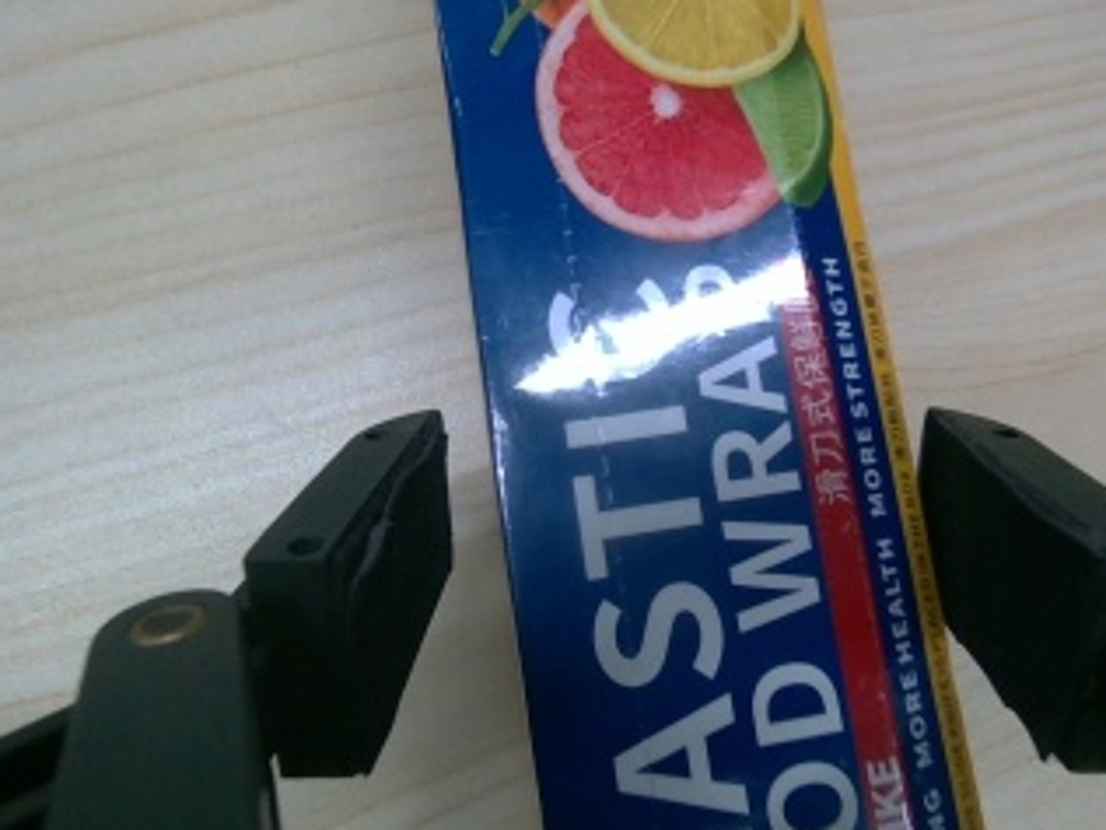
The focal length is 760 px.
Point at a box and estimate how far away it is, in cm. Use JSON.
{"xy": [736, 663], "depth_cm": 8.2}
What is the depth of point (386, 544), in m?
0.076
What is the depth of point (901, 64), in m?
0.162
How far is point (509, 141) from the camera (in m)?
0.091
